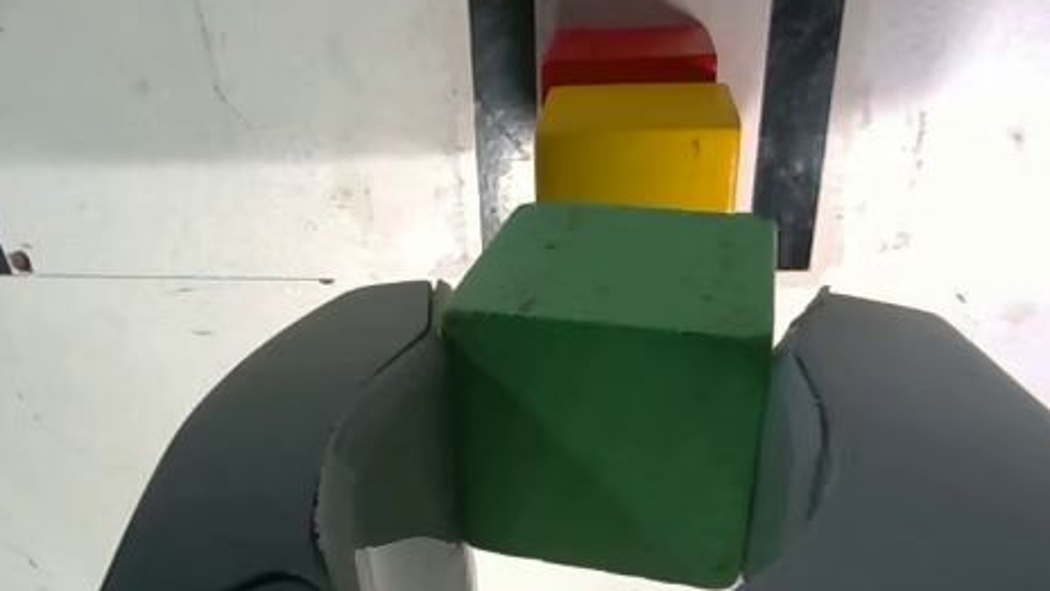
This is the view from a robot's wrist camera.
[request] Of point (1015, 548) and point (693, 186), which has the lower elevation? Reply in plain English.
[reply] It's point (693, 186).
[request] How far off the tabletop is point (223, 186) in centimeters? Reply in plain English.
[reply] Its height is 0.0 cm.
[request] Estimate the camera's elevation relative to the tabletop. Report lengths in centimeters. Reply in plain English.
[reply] The camera is at 25.6 cm.
